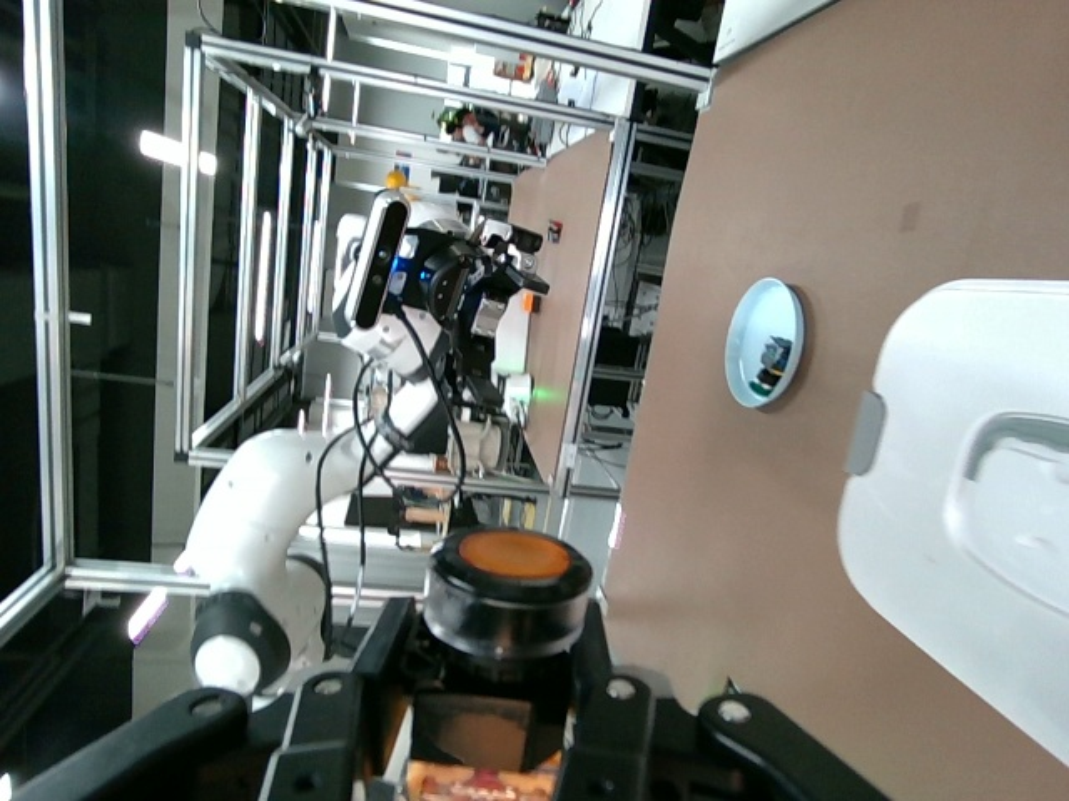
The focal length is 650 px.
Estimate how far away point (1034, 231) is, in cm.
54.4
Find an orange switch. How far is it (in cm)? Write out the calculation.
Location: (501, 583)
Opposite edges: (427, 586), (586, 607)
Size in pixels = √((586 - 427)² + (607 - 586)²) = 160 px
True size ≈ 3.5 cm
Distance from the camera = focal length × true size / size in pixels = 650 × 3.5 / 160 = 14.2 cm
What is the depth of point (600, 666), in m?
0.126
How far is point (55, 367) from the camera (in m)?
1.226
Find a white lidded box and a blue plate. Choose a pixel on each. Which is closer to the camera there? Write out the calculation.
White lidded box: at (984, 501), depth ≈ 38.8 cm
Blue plate: at (765, 344), depth ≈ 92.3 cm
Comparison: 38.8 < 92.3
Closer: white lidded box
